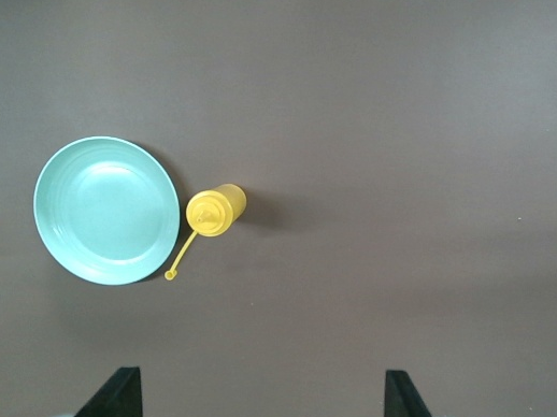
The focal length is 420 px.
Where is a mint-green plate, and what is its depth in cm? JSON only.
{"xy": [105, 203], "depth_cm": 56.7}
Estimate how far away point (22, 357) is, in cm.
62.2
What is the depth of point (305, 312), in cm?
58.7
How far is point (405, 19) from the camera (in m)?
0.52
